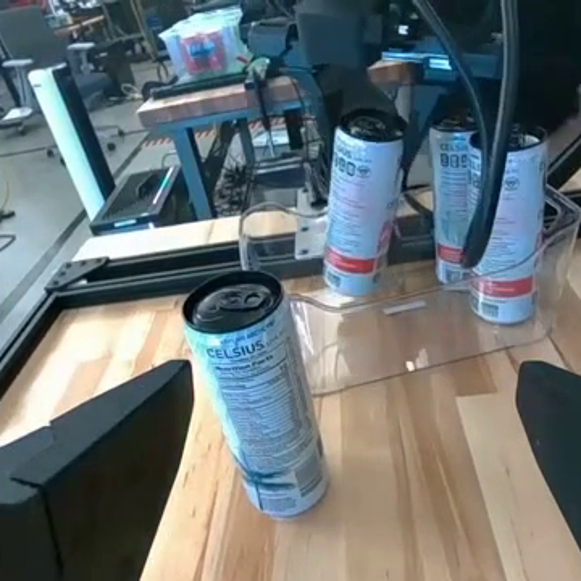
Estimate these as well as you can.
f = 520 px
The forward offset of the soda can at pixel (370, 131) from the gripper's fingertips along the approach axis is 30.9 centimetres.
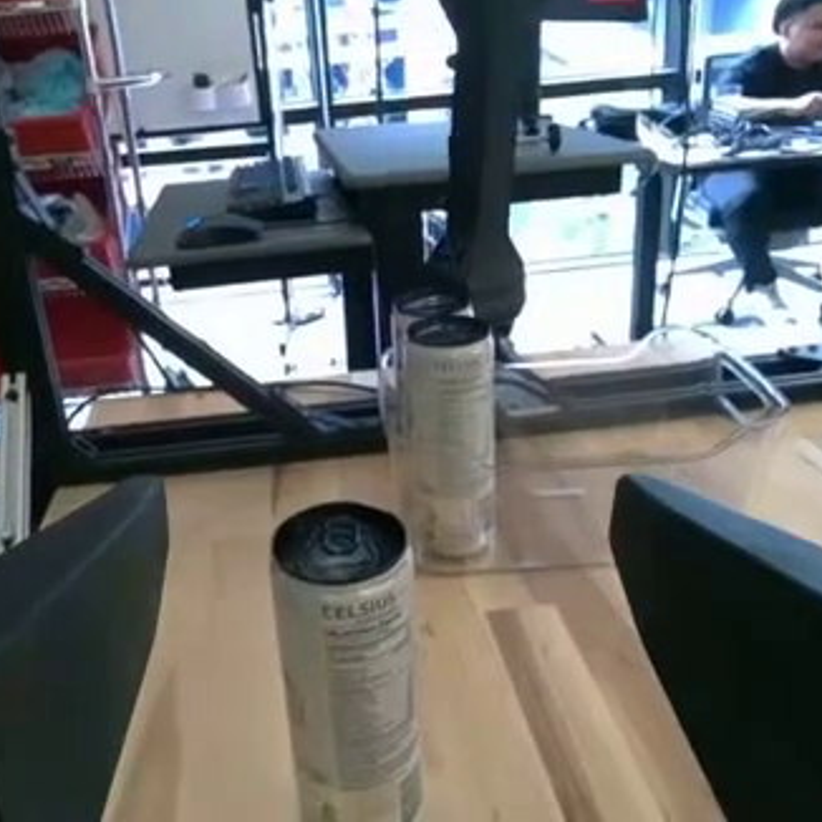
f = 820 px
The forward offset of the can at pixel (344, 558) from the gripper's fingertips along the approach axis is 17.3 centimetres.
